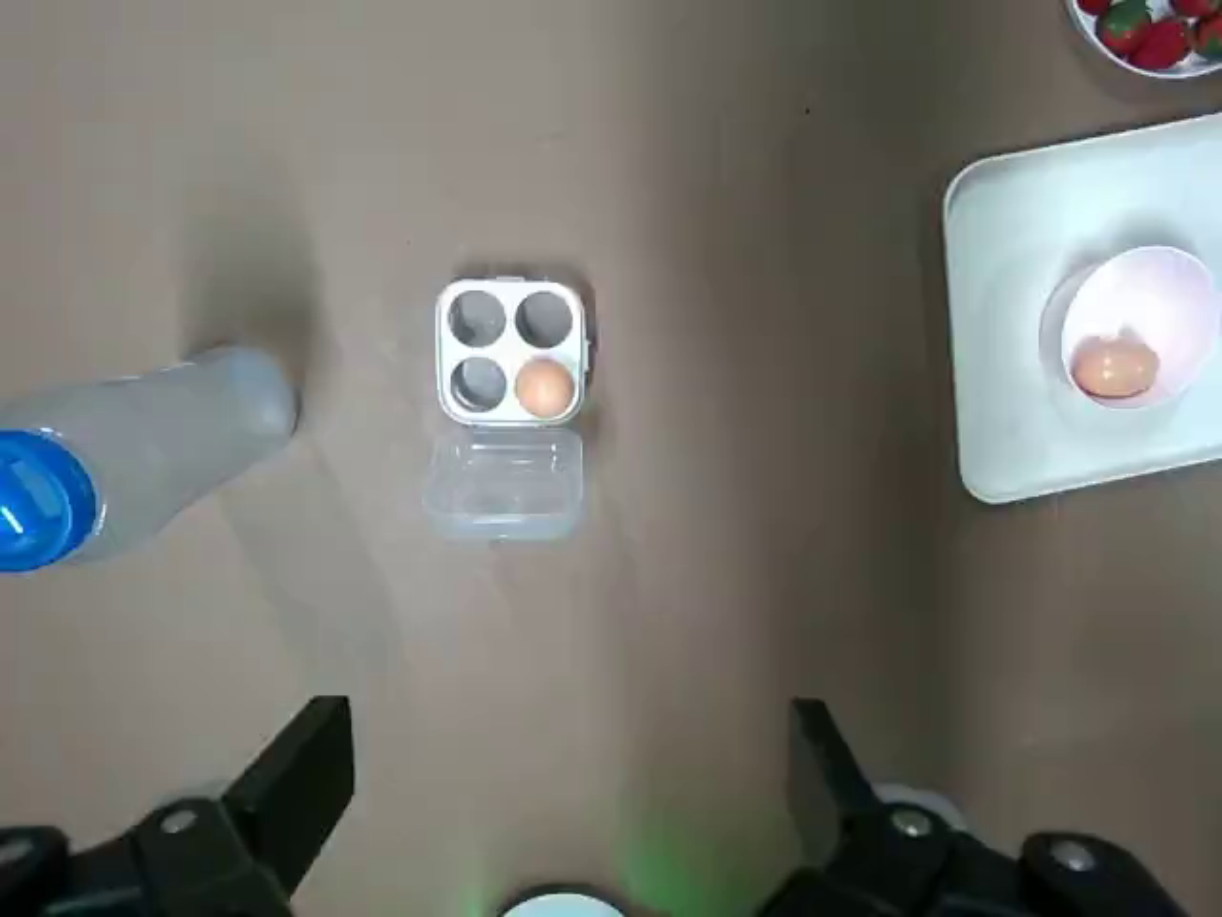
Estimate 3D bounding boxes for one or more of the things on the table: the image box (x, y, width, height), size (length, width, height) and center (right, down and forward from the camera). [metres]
- white egg carton: [435, 277, 155, 151], [0.105, 0.104, 0.032], [-0.071, -0.077, 0.540] m

